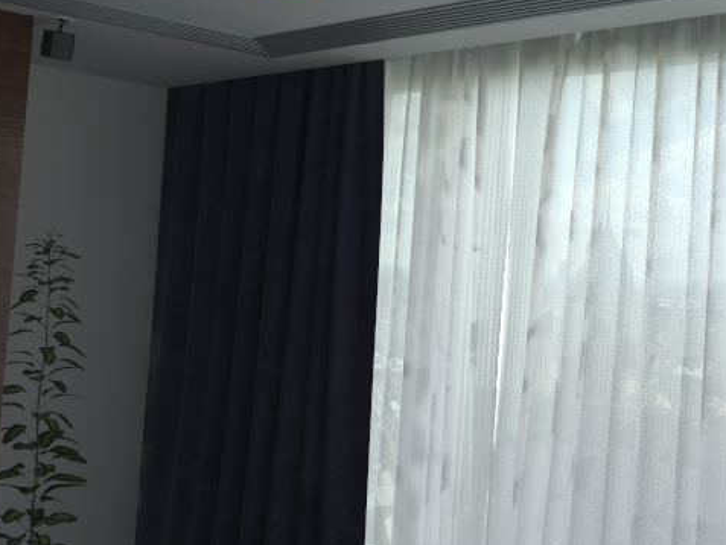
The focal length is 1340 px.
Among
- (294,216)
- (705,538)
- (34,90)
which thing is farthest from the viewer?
(34,90)

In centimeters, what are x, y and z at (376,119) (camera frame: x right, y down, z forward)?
(5, -58, 512)

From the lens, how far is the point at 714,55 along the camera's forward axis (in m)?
4.00

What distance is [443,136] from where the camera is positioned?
4953mm

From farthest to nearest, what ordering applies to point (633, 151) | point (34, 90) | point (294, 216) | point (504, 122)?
point (34, 90) → point (294, 216) → point (504, 122) → point (633, 151)

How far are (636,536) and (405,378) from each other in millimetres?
1173

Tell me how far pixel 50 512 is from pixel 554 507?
2.58 meters

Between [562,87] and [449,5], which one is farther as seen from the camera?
[562,87]

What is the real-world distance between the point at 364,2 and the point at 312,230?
146cm

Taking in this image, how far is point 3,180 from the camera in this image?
185 inches

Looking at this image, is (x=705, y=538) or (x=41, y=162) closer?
(x=705, y=538)

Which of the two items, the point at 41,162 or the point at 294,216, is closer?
the point at 294,216

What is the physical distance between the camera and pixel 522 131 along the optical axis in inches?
181

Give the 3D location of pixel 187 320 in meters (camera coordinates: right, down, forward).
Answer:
(-0.78, 0.21, 6.10)

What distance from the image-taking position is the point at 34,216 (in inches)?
232

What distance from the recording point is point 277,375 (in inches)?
217

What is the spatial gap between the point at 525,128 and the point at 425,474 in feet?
4.32

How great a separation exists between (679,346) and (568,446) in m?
0.55

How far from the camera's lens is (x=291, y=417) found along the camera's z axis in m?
5.38

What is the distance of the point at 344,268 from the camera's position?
5.18 metres

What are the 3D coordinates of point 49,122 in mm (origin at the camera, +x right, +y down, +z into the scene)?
(-1364, -655, 5927)

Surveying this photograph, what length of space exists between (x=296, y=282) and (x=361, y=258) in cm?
34

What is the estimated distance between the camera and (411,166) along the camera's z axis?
506cm
